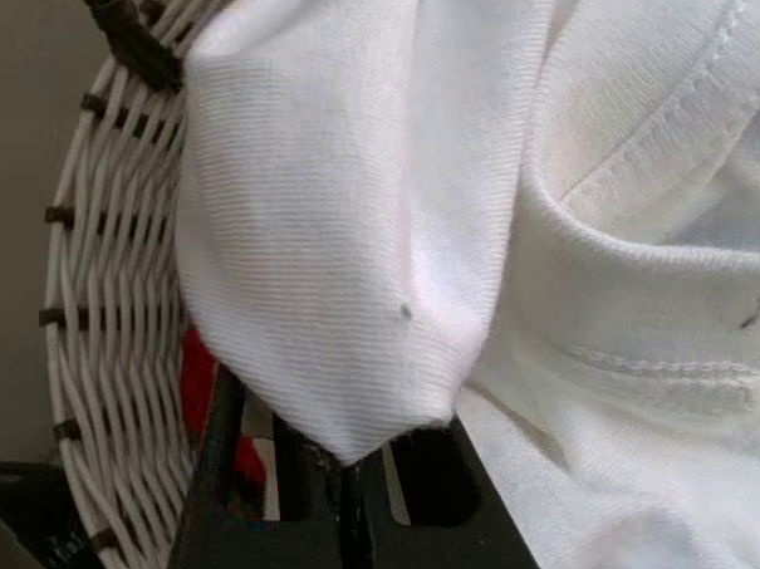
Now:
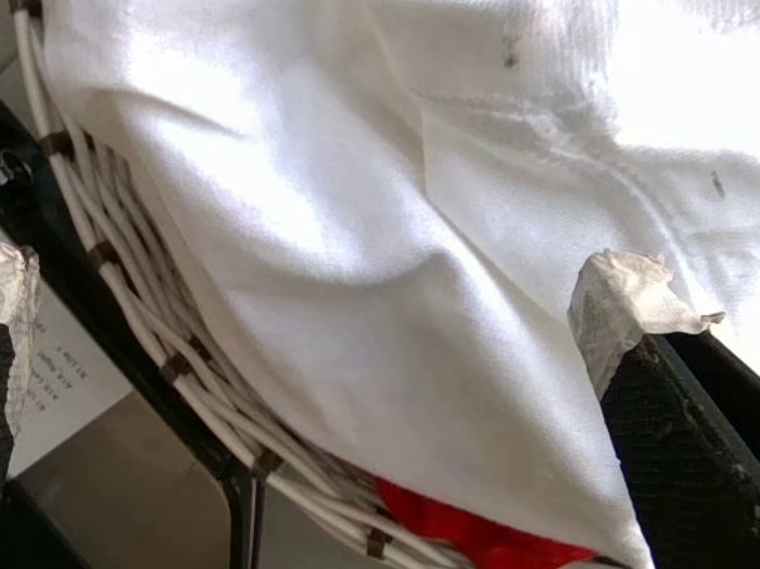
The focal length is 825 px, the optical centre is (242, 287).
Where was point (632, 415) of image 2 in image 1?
on the gripper
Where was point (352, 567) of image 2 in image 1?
out of view
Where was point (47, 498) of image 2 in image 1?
out of view
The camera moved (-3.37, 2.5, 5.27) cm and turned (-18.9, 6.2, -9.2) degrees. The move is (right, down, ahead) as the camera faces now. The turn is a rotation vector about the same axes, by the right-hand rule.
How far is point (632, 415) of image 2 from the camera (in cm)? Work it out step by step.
In image 1: it moves with the camera, so can't triangulate
Depth ≈ 10.0 cm
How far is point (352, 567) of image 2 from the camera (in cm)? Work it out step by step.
In image 1: out of view, so can't triangulate
Depth ≈ 66.5 cm
